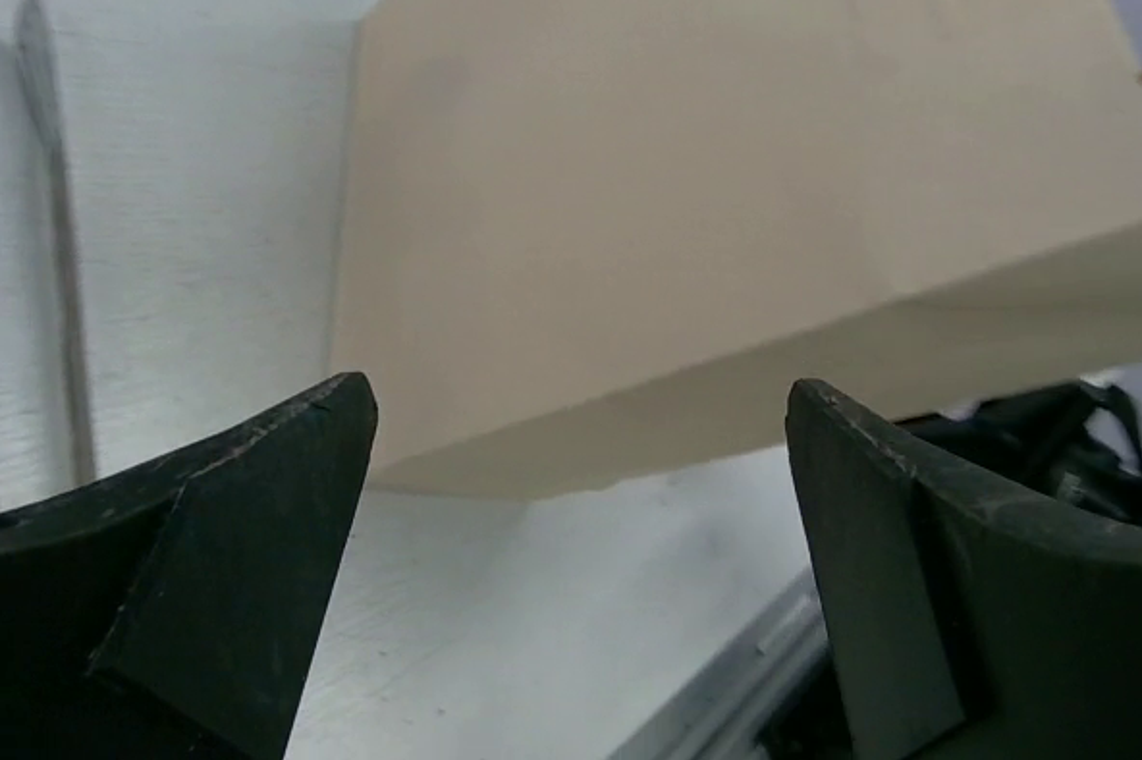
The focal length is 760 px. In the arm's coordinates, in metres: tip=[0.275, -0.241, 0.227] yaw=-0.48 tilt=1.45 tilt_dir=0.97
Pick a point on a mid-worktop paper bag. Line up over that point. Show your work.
Mid-worktop paper bag: pixel (730, 118)
Going straight down, the gripper lands at: (188, 548)
Gap right in the image ≈ 0.038 m
Gap up in the image ≈ 0.087 m
Image right, in the arm's axes = (cos(yaw), sin(yaw)) = (cos(-0.48), sin(-0.48)) = (0.887, -0.462)
Image up, in the arm's axes = (-sin(yaw), cos(yaw)) = (0.462, 0.887)
Move = gap right * image right + gap up * image up = 0.038 * (0.887, -0.462) + 0.087 * (0.462, 0.887) = (0.074, 0.060) m
Target = tip + move = (0.275, -0.241) + (0.074, 0.060) = (0.349, -0.181) m
Distance to move = sqrt(0.074^2 + 0.060^2) = 0.095 m
Already lined up (within 0.02 m)? 0.095 >= 0.02, so no
